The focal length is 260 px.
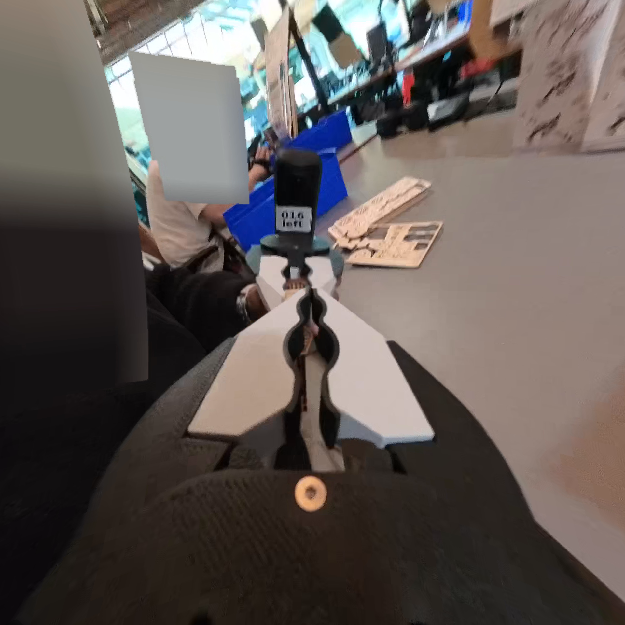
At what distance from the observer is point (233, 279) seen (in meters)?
0.41

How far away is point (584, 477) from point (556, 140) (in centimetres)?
41.9

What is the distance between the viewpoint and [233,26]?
4564mm

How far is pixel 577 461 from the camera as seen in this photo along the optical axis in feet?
0.50

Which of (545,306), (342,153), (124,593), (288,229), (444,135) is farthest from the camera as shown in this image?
(342,153)

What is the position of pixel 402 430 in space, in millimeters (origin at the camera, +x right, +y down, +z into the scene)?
(22, 29, 65)

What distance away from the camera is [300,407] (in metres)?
0.28

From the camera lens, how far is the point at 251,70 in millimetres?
4734

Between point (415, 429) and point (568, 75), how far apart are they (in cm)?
49.2

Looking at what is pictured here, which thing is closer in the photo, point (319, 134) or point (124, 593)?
point (124, 593)

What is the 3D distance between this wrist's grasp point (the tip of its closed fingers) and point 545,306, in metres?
0.21

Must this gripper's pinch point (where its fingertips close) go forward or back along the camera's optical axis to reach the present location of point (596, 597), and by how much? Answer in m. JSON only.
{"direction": "back", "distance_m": 0.028}

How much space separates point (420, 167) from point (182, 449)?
25.16 inches

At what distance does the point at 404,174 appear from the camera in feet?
1.83

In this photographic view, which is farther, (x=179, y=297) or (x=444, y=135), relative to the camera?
(x=444, y=135)

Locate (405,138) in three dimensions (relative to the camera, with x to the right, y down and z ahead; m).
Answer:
(0.256, -0.480, 0.724)

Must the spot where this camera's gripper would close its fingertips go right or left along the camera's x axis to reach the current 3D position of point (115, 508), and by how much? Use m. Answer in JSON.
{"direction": "left", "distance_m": 0.038}

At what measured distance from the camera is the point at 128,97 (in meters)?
4.57

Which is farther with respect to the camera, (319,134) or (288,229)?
(319,134)

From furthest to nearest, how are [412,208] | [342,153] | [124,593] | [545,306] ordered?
[342,153] → [412,208] → [545,306] → [124,593]

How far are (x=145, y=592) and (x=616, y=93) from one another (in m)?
0.52

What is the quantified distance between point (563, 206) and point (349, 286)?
0.25 meters

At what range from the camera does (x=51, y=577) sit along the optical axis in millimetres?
44

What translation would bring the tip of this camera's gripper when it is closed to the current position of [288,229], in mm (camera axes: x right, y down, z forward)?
(-27, -78, 139)

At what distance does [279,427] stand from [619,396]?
22.0 centimetres

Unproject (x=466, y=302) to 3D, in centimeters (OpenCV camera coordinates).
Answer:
(15.5, -1.0, 26.4)

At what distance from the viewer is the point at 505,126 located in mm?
484
